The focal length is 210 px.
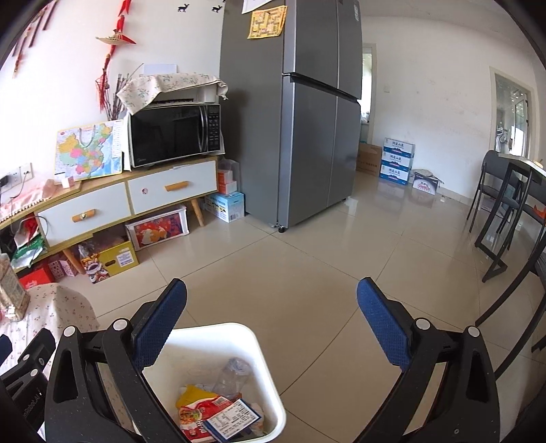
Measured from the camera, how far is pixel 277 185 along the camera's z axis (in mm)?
1039

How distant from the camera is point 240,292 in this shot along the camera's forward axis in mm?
742

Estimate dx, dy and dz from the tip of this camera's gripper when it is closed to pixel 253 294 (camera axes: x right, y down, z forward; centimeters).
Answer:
(-7.6, 22.7, 60.8)

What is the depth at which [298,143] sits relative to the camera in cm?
93.0

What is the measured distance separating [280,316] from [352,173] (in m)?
1.25

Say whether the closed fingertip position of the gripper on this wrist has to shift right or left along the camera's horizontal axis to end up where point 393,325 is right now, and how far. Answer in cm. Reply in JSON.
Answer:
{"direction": "right", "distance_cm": 4.7}

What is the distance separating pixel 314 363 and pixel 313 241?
0.65 metres

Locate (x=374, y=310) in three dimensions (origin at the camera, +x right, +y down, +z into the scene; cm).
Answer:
(4.7, 4.2, 8.4)

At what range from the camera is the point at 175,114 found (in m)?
0.75

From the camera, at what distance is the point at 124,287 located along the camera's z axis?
2.239 ft

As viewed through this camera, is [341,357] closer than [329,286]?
Yes

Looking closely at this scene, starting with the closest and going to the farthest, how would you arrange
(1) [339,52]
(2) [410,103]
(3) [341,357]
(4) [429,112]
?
(3) [341,357]
(1) [339,52]
(4) [429,112]
(2) [410,103]

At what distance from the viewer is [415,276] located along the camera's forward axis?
31.47 inches

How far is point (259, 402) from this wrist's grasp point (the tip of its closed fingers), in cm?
41.0

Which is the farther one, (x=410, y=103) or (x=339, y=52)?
(x=410, y=103)

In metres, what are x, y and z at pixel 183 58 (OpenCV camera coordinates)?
(-0.536, -0.977, 0.882)

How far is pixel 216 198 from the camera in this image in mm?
1221

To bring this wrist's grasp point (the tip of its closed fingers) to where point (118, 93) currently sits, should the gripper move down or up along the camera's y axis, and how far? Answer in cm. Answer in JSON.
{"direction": "up", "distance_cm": 53.8}

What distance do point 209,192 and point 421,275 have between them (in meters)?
1.17

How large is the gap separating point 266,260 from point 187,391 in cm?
64.6

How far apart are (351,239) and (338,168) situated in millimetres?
498

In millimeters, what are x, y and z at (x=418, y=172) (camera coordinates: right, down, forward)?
(1812, -625, 2128)

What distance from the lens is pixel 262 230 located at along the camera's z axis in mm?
1147

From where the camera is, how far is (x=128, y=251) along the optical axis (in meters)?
0.77

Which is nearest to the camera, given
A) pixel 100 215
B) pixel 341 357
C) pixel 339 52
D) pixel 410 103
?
pixel 341 357

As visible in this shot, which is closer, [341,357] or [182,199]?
[341,357]

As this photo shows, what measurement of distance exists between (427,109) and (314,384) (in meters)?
3.10
